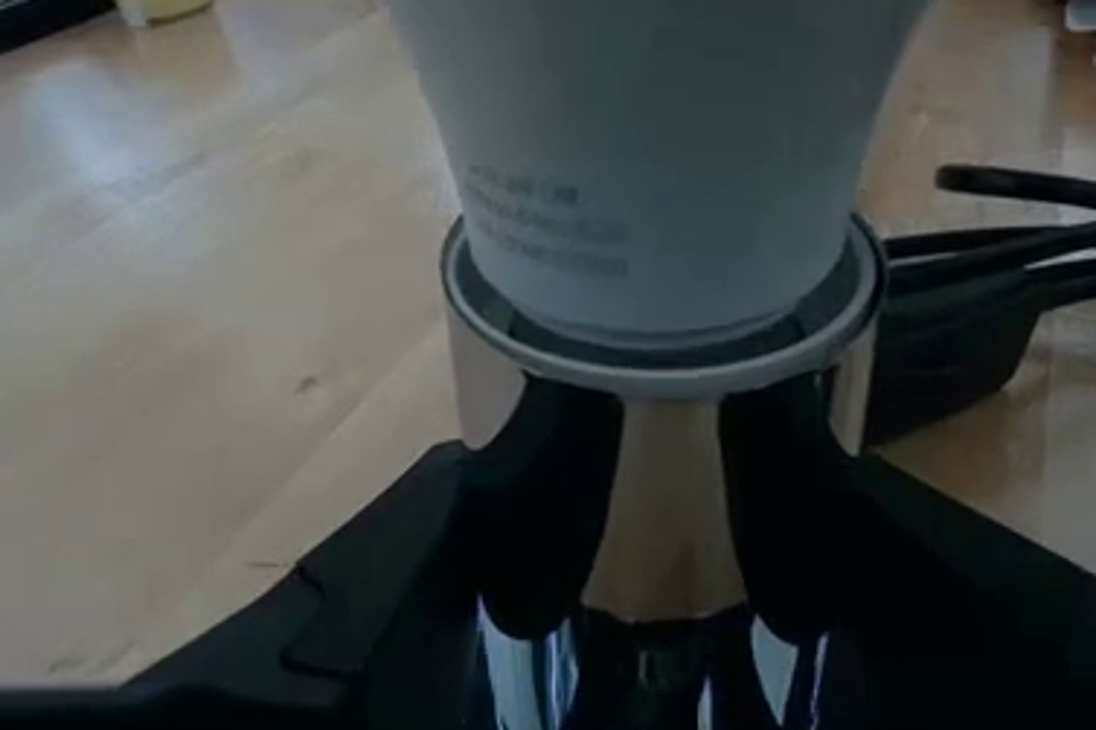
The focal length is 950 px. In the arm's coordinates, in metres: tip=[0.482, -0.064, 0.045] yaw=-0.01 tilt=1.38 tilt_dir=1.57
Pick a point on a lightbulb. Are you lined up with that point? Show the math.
Lightbulb: at (643, 56)
Where the gripper would land if lowered vertically: (651, 726)
Error right in the image ~ -0.003 m
Error up in the image ~ -0.028 m, ignoring height (the point only appears above the landing spot because of the viewpoint)
Image right, in the arm's axes = (cos(yaw), sin(yaw)) = (cos(-0.01), sin(-0.01)) = (1.000, -0.010)
Image up, in the arm's axes = (-sin(yaw), cos(yaw)) = (0.010, 1.000)
Move = error right * image right + error up * image up = -0.003 * (1.000, -0.010) + (-0.028) * (0.010, 1.000) = (-0.003, -0.028) m
Goal = tip + move = (0.482, -0.064) + (-0.003, -0.028) = (0.479, -0.092) m
Length of the move = sqrt((-0.003)**2 + (-0.028)**2) = 0.028 m
Lined up (within 0.02 m)? 0.028 >= 0.02, so no
